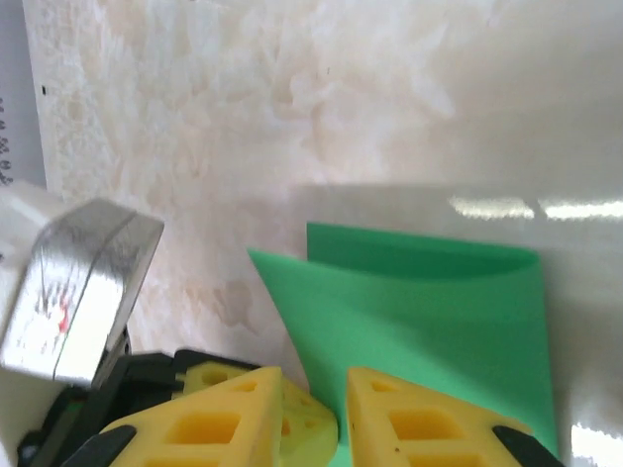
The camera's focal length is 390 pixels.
Prompt: Need depth of point (141, 401) from the camera. In millimetres, please.
Response: 133 mm

Prompt: Estimate, in the real 3D scene, the distance from point (336, 158) to point (401, 254). In millimetres, please.
Response: 43 mm

Prompt: distance camera point (58, 310)
In millimetres, please.
Response: 89 mm

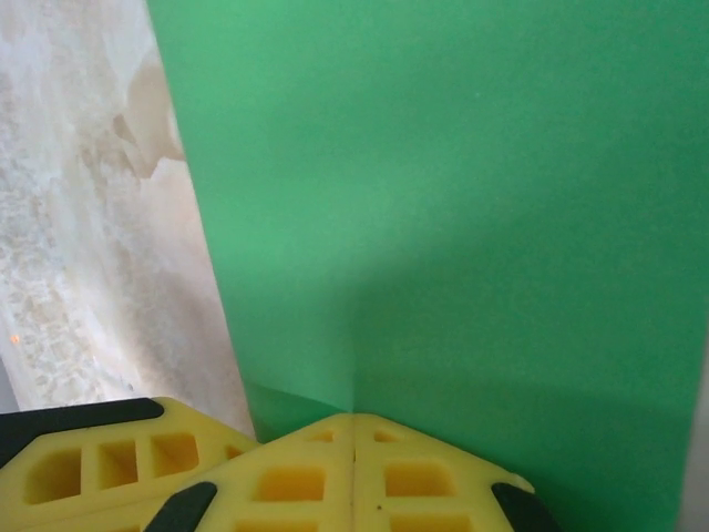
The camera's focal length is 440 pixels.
Prompt: Need depth of point (69, 63) from the camera. In millimetres, please.
Response: 143 mm

Prompt: Estimate, in the real 3D scene, the distance from point (27, 459) to point (407, 278). In millimetres, please.
Response: 79 mm

Prompt: distance camera point (437, 269)
In millimetres, please.
Response: 69 mm

